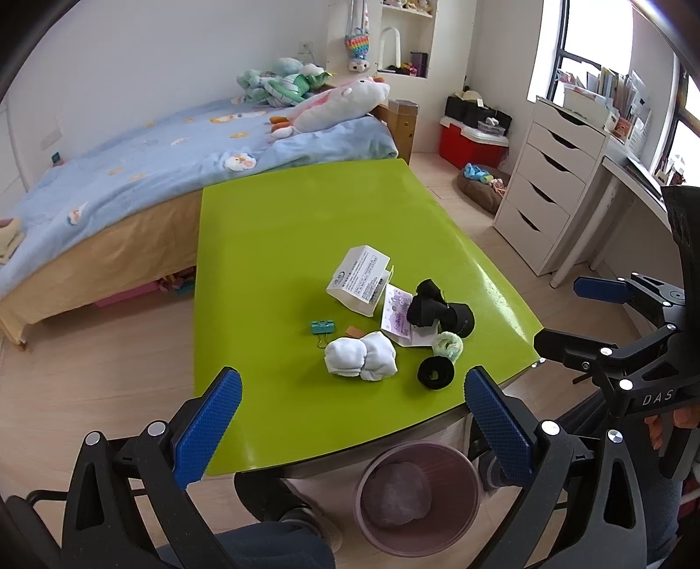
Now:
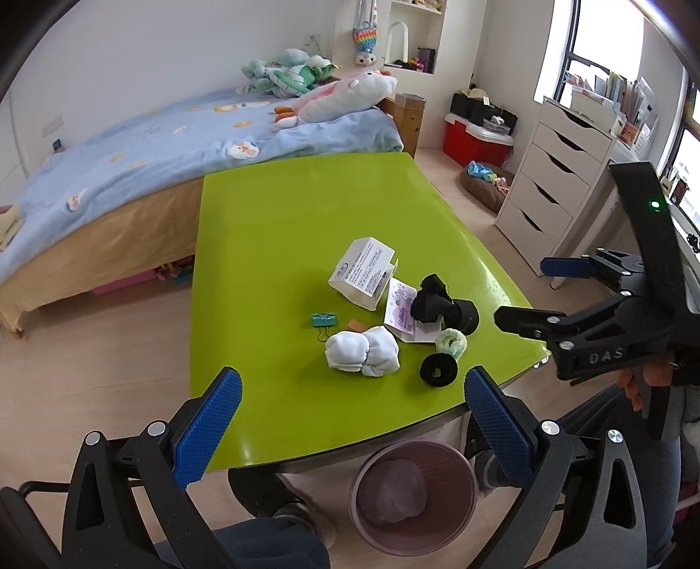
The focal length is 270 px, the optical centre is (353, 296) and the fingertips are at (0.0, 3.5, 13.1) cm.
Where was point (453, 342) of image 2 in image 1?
[450, 344]
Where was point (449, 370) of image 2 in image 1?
[447, 372]
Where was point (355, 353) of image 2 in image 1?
[353, 359]
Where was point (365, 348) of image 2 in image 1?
[362, 353]
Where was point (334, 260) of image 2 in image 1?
[331, 268]
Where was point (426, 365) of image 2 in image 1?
[424, 368]
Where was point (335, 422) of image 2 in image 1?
[336, 425]
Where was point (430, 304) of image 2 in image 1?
[426, 308]
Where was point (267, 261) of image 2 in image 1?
[266, 270]
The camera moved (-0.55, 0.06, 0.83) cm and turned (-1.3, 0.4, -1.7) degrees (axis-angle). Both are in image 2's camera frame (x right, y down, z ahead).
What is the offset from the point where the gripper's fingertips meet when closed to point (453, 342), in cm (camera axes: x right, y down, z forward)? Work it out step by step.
Same point in image 1: (450, 344)
Lens distortion: small
With the camera's turn undone = (450, 344) rotated by (1.3, -0.4, 1.7) degrees = (446, 340)
Disparity in x = 446 - 453 = -7 px, too small to triangulate
Depth by eye: about 26.4 cm
Right of the camera: about 10.4 cm
Down from the camera: about 4.7 cm
Offset = (right, down, depth) - fingertips = (10.4, 4.7, 26.4) - (0.0, 3.5, 13.1) = (10.4, 1.2, 13.3) cm
Would the fingertips close on that exact spot? no
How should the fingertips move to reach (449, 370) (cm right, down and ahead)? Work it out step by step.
Same point in image 1: (447, 372)
Lens distortion: small
With the camera's turn undone = (447, 372) rotated by (1.3, -0.4, 1.7) degrees = (442, 368)
Disparity in x = 442 - 449 = -7 px, too small to triangulate
Depth by eye: about 25.5 cm
Right of the camera: about 9.8 cm
Down from the camera: about 7.5 cm
Offset = (right, down, depth) - fingertips = (9.8, 7.5, 25.5) - (0.0, 3.5, 13.1) = (9.8, 4.0, 12.4) cm
Would the fingertips close on that exact spot? no
